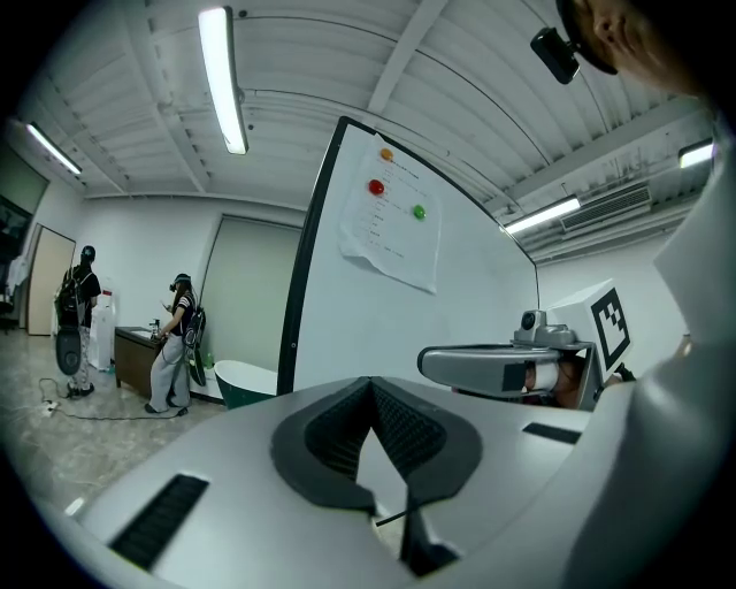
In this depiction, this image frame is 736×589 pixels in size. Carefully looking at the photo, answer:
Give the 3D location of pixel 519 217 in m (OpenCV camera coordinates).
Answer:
(1.787, -0.908, 1.565)

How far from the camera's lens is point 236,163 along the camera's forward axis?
1.47 m

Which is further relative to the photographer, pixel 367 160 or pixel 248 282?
pixel 248 282

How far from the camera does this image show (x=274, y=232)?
2.27m

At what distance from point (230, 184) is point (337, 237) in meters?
2.82

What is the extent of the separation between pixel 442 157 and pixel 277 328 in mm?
2621

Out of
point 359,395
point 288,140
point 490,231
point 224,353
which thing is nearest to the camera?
point 359,395

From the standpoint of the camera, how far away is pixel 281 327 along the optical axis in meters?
2.15

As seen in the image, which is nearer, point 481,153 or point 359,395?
point 359,395

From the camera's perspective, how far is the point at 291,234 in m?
2.37

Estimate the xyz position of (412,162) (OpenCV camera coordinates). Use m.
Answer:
(0.106, -0.317, 0.350)

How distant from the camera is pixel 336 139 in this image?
0.864 ft

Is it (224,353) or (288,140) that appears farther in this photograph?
(224,353)

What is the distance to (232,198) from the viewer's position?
1.91 m

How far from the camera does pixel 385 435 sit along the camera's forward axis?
3.29 inches

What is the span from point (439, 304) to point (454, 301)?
0.05m

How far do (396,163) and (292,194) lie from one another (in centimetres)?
237.1

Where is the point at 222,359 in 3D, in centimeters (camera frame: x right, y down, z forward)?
(-189.3, 84.7, 179.2)

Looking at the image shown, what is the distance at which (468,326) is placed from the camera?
1.204 ft

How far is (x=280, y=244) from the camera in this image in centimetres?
228.7

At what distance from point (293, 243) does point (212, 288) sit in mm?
1305

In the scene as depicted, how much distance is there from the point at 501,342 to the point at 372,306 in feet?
1.53

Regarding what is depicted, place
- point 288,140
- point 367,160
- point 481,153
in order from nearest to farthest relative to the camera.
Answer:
point 367,160 < point 481,153 < point 288,140
